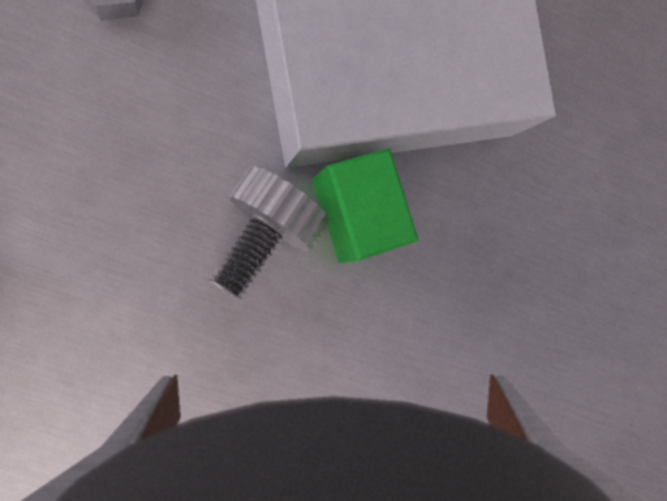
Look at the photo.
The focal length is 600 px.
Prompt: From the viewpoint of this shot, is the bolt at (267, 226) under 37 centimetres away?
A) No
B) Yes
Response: B)

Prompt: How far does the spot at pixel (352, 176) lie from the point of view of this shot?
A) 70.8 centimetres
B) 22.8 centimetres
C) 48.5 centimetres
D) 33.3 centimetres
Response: B)

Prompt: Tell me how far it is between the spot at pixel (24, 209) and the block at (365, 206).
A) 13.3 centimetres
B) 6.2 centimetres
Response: A)

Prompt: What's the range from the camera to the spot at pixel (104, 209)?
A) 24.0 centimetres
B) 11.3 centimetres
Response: A)

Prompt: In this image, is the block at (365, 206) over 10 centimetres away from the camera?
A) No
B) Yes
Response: B)

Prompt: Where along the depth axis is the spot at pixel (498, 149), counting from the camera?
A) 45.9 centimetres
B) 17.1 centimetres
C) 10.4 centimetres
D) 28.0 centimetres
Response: D)

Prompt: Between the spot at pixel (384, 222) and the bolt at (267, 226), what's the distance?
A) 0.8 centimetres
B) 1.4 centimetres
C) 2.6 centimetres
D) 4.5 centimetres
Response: D)

